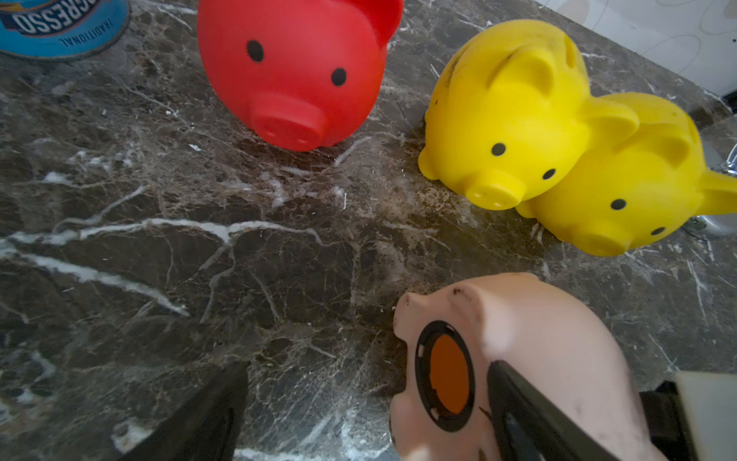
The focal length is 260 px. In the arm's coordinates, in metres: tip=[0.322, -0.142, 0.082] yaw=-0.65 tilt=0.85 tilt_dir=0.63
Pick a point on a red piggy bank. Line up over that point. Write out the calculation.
Red piggy bank: pixel (295, 56)
Where the gripper would land: (328, 355)
Offset right in the picture ≈ -0.035 m
Offset up in the picture ≈ 0.119 m
Picture right, in the arm's axes = (cos(yaw), sin(yaw)) = (cos(-0.65), sin(-0.65)) = (0.796, -0.605)
Picture up, in the arm's axes = (-sin(yaw), cos(yaw)) = (0.605, 0.796)
Move = offset right × picture right + offset up × picture up = -0.035 × (0.796, -0.605) + 0.119 × (0.605, 0.796) = (0.044, 0.116) m
Goal = tip + move = (0.322, -0.142) + (0.044, 0.116) = (0.366, -0.026) m
Length of the move = √(0.044² + 0.116²) = 0.124 m
Lined up to begin with (within 0.02 m)? 0.124 ≥ 0.02, so no
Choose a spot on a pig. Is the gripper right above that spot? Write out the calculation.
Pig: pixel (515, 117)
Where the gripper would land: (328, 355)
Offset right in the picture ≈ 0.081 m
Offset up in the picture ≈ 0.117 m
Picture right, in the arm's axes = (cos(yaw), sin(yaw)) = (cos(-0.65), sin(-0.65)) = (0.796, -0.605)
Picture up, in the arm's axes = (-sin(yaw), cos(yaw)) = (0.605, 0.796)
Move = offset right × picture right + offset up × picture up = 0.081 × (0.796, -0.605) + 0.117 × (0.605, 0.796) = (0.135, 0.044) m
Goal = tip + move = (0.322, -0.142) + (0.135, 0.044) = (0.457, -0.098) m
Length of the move = √(0.135² + 0.044²) = 0.142 m
Lined up (within 0.02 m)? 0.142 ≥ 0.02, so no
